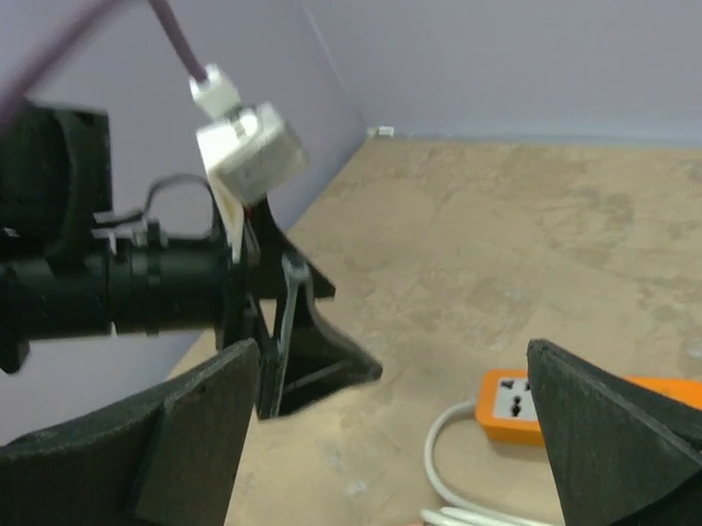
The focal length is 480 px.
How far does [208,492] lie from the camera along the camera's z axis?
0.109 m

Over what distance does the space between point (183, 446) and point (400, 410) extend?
1.162 feet

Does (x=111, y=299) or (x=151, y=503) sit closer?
(x=151, y=503)

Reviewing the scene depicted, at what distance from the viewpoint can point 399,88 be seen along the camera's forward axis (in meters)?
0.707

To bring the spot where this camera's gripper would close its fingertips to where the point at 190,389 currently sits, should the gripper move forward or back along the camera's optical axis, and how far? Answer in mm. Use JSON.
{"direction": "back", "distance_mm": 45}

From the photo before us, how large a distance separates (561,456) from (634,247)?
15.06 inches

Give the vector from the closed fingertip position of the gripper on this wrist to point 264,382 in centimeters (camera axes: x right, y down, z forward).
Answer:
(-5.7, 3.4, 10.4)

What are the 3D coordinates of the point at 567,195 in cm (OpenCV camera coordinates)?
(23.9, -7.5, 50.4)

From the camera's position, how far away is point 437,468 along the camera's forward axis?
378mm

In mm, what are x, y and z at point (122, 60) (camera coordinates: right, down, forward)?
(-252, -224, 555)

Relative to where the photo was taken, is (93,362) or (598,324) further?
(93,362)

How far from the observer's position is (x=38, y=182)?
0.229 metres

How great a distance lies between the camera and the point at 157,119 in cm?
59.2

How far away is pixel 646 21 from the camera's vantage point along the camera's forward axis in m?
0.436

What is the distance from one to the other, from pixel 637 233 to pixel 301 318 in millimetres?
355

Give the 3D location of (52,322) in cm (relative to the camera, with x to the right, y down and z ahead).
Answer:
(-14.4, 2.9, 24.4)

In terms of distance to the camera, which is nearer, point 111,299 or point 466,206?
point 111,299

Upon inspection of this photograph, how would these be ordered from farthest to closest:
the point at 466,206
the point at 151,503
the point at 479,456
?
the point at 466,206
the point at 479,456
the point at 151,503

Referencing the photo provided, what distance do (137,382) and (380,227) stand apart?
36.5 centimetres

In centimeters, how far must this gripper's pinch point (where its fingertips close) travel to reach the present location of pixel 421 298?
36.5

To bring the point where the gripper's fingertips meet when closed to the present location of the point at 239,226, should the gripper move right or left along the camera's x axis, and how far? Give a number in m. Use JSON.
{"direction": "left", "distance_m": 0.069}

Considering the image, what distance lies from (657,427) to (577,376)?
3.2cm

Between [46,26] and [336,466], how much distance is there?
0.511 metres

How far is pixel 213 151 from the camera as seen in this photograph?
0.759 ft

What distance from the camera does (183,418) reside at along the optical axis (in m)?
0.098

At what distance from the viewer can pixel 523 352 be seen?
0.407m

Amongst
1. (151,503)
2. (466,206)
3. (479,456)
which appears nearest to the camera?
(151,503)
